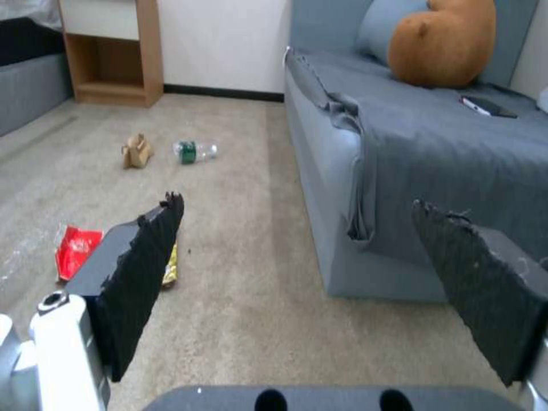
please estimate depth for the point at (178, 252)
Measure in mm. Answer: 724
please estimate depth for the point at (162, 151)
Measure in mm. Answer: 1185
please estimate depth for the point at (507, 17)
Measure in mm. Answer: 940
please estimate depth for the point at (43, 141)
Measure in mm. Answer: 1156
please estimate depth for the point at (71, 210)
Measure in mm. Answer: 814
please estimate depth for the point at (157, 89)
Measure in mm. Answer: 1753
